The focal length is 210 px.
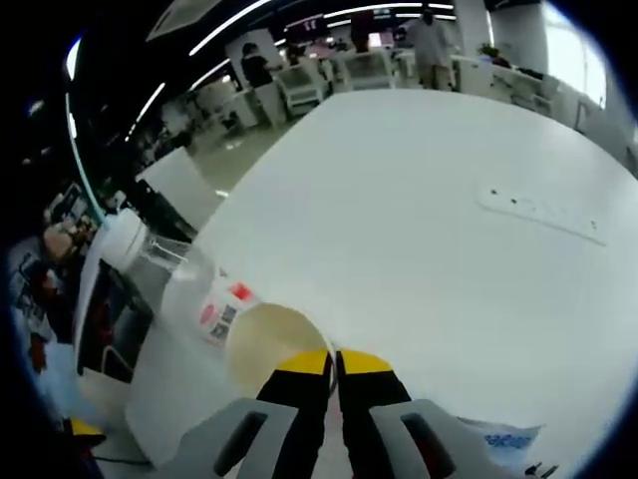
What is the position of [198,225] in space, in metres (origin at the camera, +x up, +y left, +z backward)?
(0.196, 1.030, -1.454)

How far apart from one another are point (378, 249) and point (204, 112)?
4.818 meters

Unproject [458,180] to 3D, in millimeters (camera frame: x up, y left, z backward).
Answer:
(100, -187, -251)

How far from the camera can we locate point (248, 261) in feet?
0.890

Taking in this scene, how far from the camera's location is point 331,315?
198 mm

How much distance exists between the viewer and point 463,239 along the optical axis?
7.89 inches

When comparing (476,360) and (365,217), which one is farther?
(365,217)

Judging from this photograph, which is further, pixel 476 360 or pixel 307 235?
pixel 307 235

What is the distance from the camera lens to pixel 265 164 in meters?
0.433

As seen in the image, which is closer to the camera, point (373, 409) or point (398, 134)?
point (373, 409)

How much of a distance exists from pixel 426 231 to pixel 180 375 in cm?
36.4

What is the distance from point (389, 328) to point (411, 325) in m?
0.020

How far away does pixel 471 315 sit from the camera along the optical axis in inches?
6.11

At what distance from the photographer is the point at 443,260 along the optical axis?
0.639ft

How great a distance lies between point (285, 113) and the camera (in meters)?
2.597

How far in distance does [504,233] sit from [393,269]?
15.0 centimetres

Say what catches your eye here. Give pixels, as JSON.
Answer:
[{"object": "faint flush panel", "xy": [543, 212]}]

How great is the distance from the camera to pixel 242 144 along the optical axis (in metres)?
2.751
